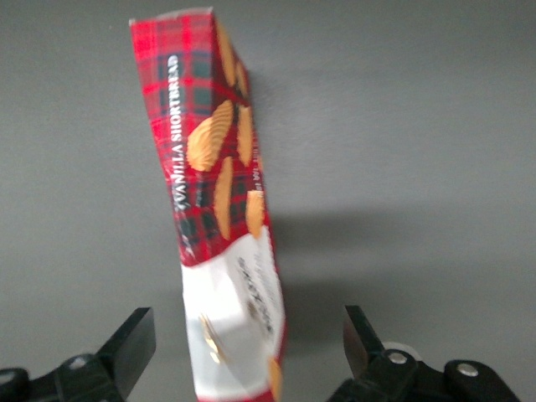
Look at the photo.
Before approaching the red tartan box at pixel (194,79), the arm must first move 2 cm to the left and 11 cm up.
